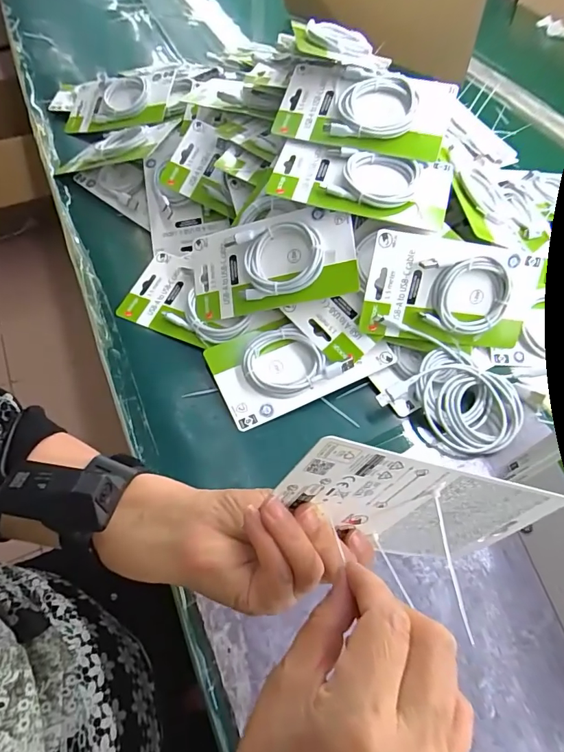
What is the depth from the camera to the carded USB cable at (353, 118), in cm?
47.3
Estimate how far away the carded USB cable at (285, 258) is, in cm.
46.6
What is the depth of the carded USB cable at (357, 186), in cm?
45.7
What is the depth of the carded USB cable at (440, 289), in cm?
44.7
